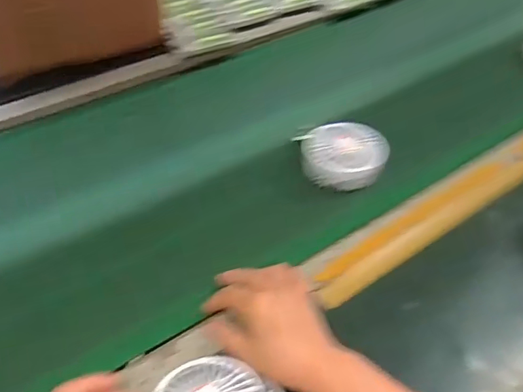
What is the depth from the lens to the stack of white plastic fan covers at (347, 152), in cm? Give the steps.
Opposite edges: (300, 155), (390, 155)
Actual size across the line of sight ≈ 11.0 cm
Size in the image = 390 − 300 = 90 px
Focal length ≈ 520 px
Distance from the camera = focal length × actual size / size in the image = 520 × 11.0 / 90 = 63.6 cm
